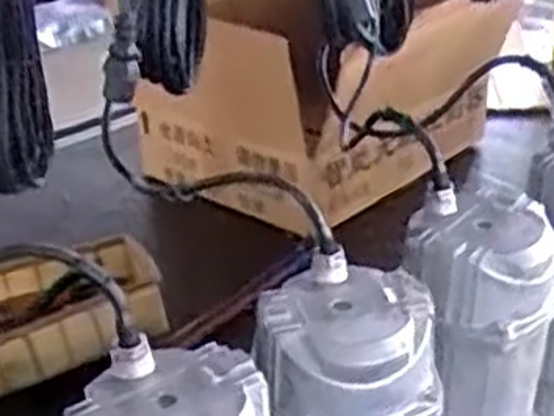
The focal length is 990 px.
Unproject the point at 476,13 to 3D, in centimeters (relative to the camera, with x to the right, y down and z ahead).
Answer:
(27.9, -27.1, 139.8)

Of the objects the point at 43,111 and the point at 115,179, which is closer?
the point at 43,111

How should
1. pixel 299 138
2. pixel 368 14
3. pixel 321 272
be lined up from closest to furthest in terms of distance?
pixel 321 272 → pixel 368 14 → pixel 299 138

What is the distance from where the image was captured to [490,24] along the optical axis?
57.21 inches

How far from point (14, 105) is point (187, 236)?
26.62 inches

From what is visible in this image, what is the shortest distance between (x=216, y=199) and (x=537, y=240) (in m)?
0.71

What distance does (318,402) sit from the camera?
2.187ft

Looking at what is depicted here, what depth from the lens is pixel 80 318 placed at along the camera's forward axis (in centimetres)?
108.2

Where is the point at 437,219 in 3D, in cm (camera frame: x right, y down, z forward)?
(13.0, 1.0, 79.8)

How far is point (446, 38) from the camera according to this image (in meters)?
1.42

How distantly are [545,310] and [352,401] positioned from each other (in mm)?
213

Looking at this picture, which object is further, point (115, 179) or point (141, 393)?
point (115, 179)

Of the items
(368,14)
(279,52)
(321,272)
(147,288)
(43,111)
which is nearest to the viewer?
(321,272)

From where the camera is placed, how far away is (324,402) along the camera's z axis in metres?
0.67

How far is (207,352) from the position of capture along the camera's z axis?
643 mm

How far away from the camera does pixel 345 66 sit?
120.3cm

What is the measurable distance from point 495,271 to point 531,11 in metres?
1.56

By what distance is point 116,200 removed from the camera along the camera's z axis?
1.43 m

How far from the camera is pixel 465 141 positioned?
163.6 centimetres

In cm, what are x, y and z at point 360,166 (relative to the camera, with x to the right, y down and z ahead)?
(12.5, -6.1, 147.4)

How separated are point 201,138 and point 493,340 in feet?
2.84

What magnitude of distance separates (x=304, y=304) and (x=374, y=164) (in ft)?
2.71

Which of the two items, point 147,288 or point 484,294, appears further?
point 147,288
